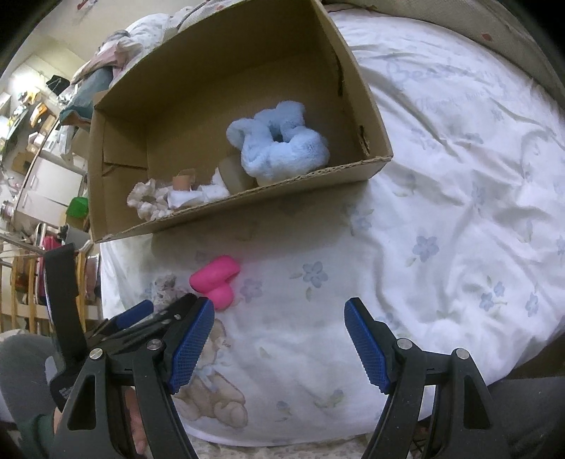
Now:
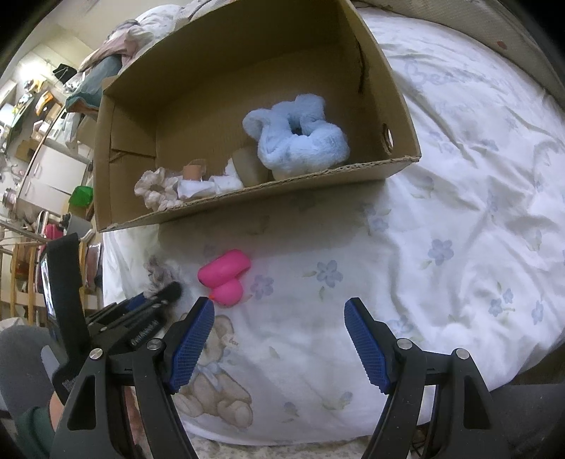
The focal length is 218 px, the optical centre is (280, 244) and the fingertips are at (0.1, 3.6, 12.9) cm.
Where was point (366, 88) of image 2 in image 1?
[343, 92]
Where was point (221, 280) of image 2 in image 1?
[212, 285]
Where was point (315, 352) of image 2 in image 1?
[305, 351]
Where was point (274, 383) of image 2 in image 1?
[267, 382]
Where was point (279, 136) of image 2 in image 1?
[260, 144]
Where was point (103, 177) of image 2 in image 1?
[97, 190]
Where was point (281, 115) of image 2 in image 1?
[263, 123]
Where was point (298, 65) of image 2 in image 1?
[280, 72]
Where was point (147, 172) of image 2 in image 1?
[138, 184]
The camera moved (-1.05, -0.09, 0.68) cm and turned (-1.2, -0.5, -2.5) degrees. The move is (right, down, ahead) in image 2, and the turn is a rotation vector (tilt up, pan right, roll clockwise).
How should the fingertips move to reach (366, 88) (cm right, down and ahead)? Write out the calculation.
Same point in image 1: (343, 92)
Lens distortion: too large to triangulate
Estimated depth ~ 14.2 cm
Right of the camera ~ 7.4 cm
Down from the camera ~ -13.6 cm
From the fingertips = (right, down, depth) - fingertips = (7.4, -13.6, 14.2) - (0.1, 3.6, 12.9) = (7.3, -17.2, 1.3) cm
Is that point where the fingertips would close? no
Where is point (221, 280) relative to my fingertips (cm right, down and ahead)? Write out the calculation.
Same point in image 1: (212, 285)
Lens distortion: small
Without the rotation = (212, 285) rotated by (1.2, 0.5, 2.5) degrees = (213, 277)
Disparity in x = 213 - 221 = -8 px, too small to triangulate
Estimated depth ~ 17.3 cm
Right of the camera ~ -4.9 cm
Down from the camera ~ 3.0 cm
From the fingertips = (right, down, depth) - fingertips = (-4.9, 3.0, 17.3) - (0.1, 3.6, 12.9) = (-5.0, -0.6, 4.4) cm
Is that point where the fingertips would close? no
